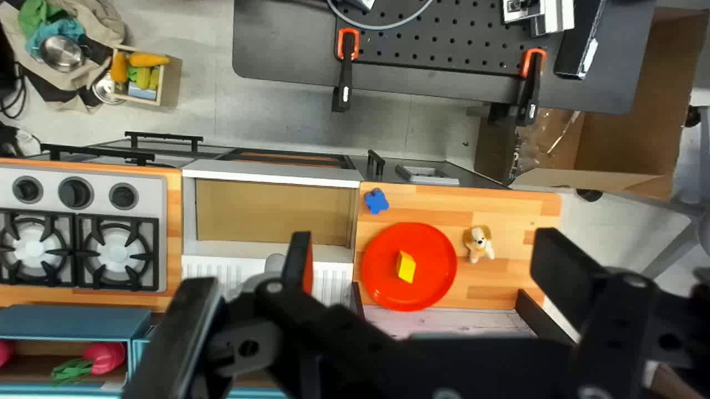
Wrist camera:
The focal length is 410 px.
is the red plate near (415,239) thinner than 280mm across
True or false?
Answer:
True
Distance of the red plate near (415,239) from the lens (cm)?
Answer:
It's about 76.7cm away.
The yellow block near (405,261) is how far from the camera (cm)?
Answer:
I'd say 73.5cm.
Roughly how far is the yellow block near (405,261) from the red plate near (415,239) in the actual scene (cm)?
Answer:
~5.4cm
